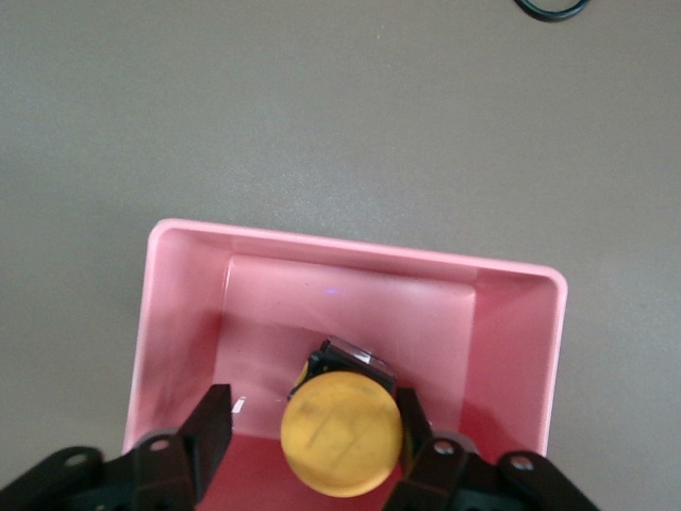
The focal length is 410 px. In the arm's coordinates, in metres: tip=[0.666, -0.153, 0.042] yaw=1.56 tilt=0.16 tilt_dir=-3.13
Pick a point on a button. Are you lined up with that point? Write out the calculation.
Button: pixel (341, 430)
Where the gripper would land: (316, 407)
Error right in the picture ≈ 0.010 m
Error up in the picture ≈ 0.005 m, ignoring height (the point only appears below the landing spot because of the viewpoint)
Picture right, in the arm's axes = (cos(yaw), sin(yaw)) = (cos(1.56), sin(1.56)) = (0.011, 1.000)
Picture up, in the arm's axes = (-sin(yaw), cos(yaw)) = (-1.000, 0.011)
Move = error right * picture right + error up * picture up = 0.010 * (0.011, 1.000) + 0.005 * (-1.000, 0.011) = (-0.005, 0.010) m
Goal = tip + move = (0.666, -0.153) + (-0.005, 0.010) = (0.661, -0.143) m
Length of the move = sqrt((-0.005)^2 + 0.010^2) = 0.011 m
Lined up (within 0.02 m)? 0.011 < 0.02, so yes
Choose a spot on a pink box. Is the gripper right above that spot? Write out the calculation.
Pink box: pixel (351, 250)
Where the gripper would land: (316, 407)
Error right in the picture ≈ 0.014 m
Error up in the picture ≈ 0.061 m
Picture right, in the arm's axes = (cos(yaw), sin(yaw)) = (cos(1.56), sin(1.56)) = (0.011, 1.000)
Picture up, in the arm's axes = (-sin(yaw), cos(yaw)) = (-1.000, 0.011)
Move = error right * picture right + error up * picture up = 0.014 * (0.011, 1.000) + 0.061 * (-1.000, 0.011) = (-0.061, 0.015) m
Goal = tip + move = (0.666, -0.153) + (-0.061, 0.015) = (0.605, -0.138) m
Length of the move = sqrt((-0.061)^2 + 0.015^2) = 0.063 m
Lined up (within 0.02 m)? 0.063 >= 0.02, so no
